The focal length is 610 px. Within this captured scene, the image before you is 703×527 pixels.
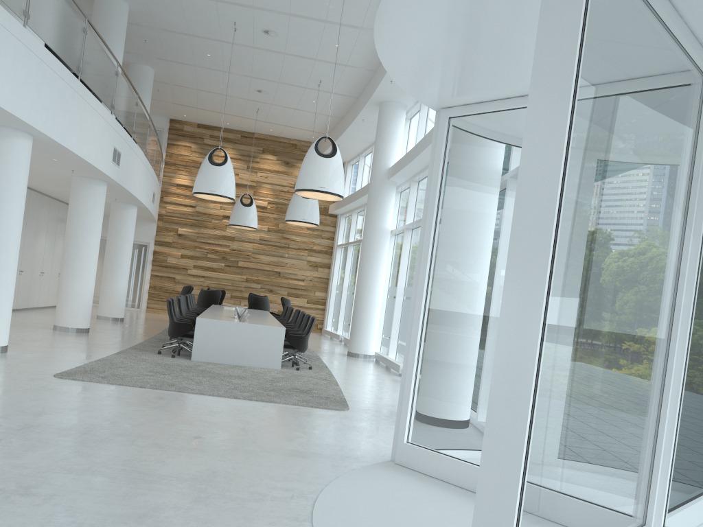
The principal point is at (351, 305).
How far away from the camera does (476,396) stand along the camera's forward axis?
191 inches

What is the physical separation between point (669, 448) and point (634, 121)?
1.12m

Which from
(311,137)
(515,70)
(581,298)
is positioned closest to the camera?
(581,298)

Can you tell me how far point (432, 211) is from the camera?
5266mm

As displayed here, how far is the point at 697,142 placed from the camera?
202 centimetres

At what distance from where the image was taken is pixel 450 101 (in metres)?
5.09

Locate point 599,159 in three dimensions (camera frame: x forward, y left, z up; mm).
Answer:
(2177, -887, 523)

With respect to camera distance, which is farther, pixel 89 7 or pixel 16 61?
pixel 89 7

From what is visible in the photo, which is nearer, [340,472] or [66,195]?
[340,472]

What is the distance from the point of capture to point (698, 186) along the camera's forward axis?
2.01 metres

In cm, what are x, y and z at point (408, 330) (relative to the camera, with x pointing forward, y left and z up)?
(540, -51, -22)

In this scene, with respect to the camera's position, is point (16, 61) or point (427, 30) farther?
point (16, 61)

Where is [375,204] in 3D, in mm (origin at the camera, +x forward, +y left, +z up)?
(14487, -564, 2400)

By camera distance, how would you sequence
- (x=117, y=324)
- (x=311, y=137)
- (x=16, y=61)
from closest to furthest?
(x=16, y=61)
(x=117, y=324)
(x=311, y=137)

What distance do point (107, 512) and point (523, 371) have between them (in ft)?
8.34

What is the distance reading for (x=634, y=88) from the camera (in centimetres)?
213

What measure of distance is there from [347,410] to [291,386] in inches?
57.0

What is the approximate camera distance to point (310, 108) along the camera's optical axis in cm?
1768

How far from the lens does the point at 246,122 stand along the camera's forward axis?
790 inches

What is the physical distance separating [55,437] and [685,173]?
184 inches

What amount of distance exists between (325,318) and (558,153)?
63.9 feet

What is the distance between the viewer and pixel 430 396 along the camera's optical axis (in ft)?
17.0

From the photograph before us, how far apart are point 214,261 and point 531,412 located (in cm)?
1983
